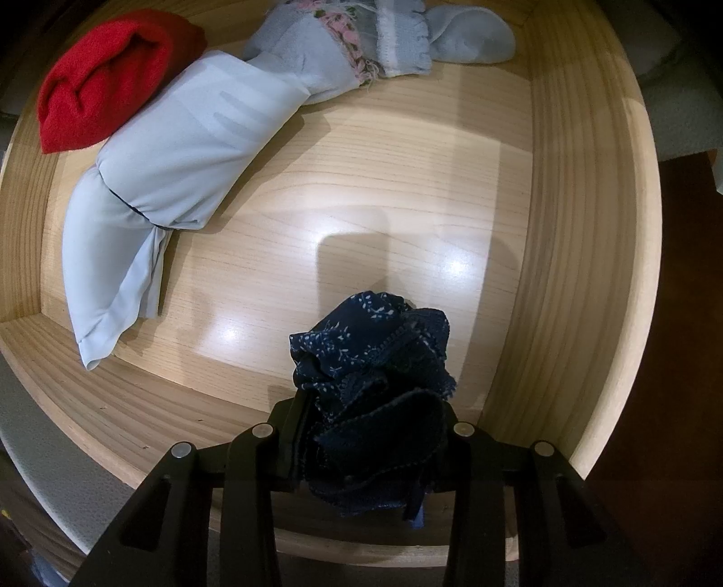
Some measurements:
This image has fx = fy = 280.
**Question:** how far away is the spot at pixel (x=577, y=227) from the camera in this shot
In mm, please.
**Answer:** About 90 millimeters from the camera.

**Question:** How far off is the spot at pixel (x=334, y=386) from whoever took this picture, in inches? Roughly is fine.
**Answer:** Its depth is about 4 inches.

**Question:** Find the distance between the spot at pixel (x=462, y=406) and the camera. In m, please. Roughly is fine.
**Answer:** Roughly 0.17 meters.

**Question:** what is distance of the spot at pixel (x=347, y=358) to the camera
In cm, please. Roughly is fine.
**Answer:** Its depth is about 9 centimeters.

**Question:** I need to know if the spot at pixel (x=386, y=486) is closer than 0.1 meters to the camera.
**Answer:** yes

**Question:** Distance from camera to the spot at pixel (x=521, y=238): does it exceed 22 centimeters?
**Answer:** no

